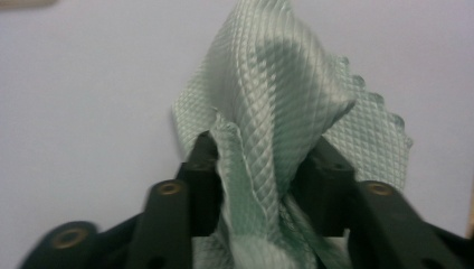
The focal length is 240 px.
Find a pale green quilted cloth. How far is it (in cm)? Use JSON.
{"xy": [271, 92], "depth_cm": 8.7}
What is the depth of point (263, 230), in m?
0.08
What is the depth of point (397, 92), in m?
0.15
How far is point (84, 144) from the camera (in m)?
0.13
